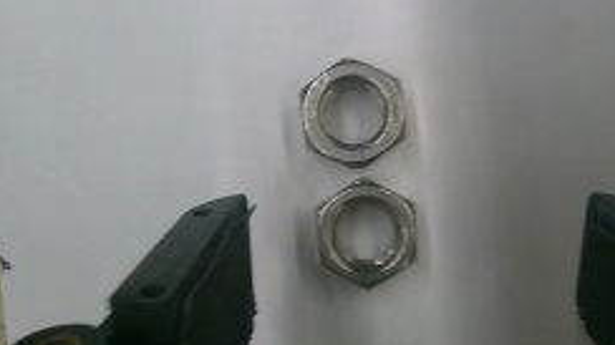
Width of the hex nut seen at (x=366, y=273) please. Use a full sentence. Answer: The real-world width of the hex nut seen at (x=366, y=273) is close to 2.2 centimeters.
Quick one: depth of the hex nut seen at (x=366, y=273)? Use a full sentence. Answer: The hex nut seen at (x=366, y=273) lies at roughly 12.0 centimeters from the camera.
